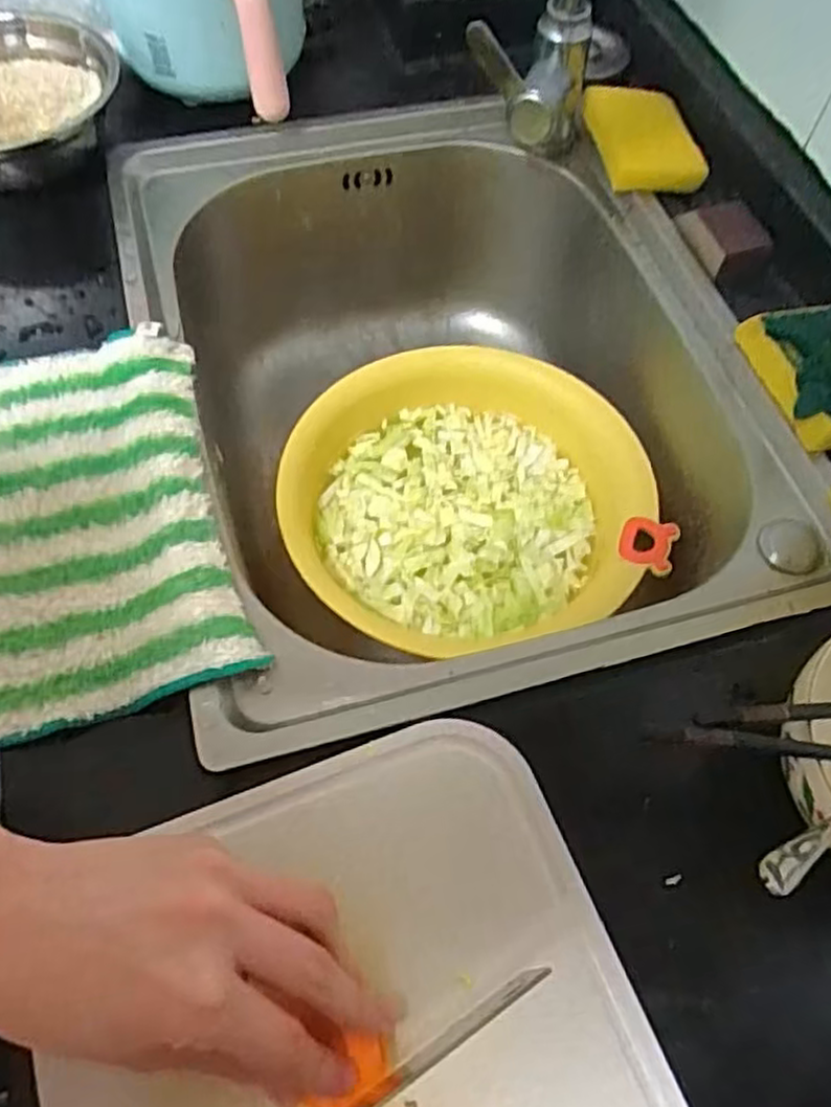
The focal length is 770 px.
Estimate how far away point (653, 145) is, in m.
0.599
